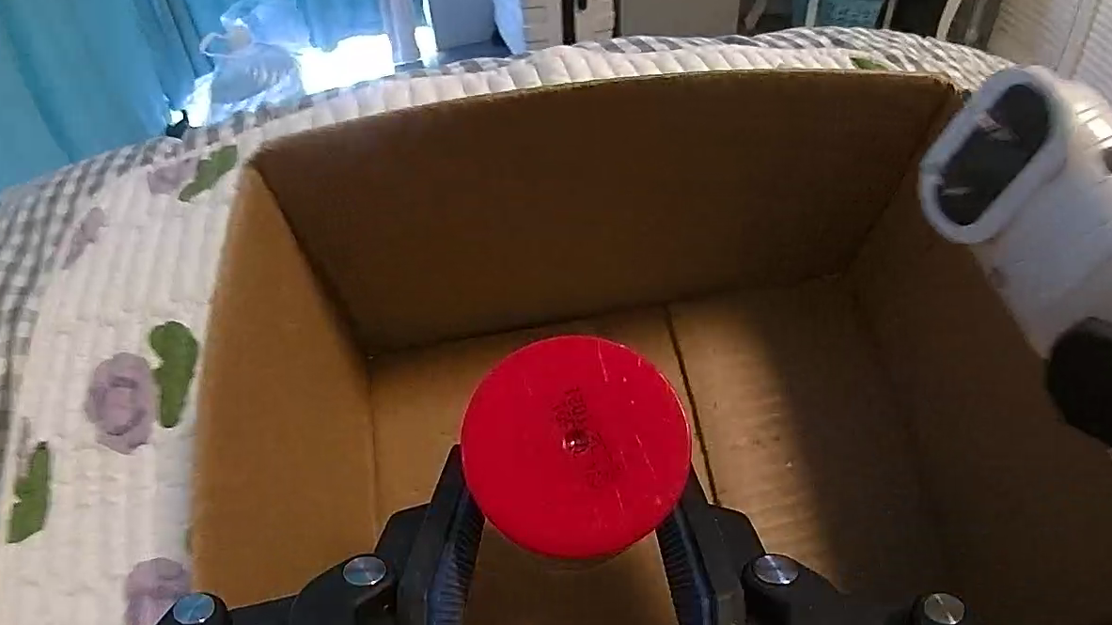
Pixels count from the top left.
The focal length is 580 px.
What gripper opening do I need for the red cap? No need to be exact. The red cap: about 3 cm.
Which is more close to camera, the cardboard box or the red cap? Should be the red cap.
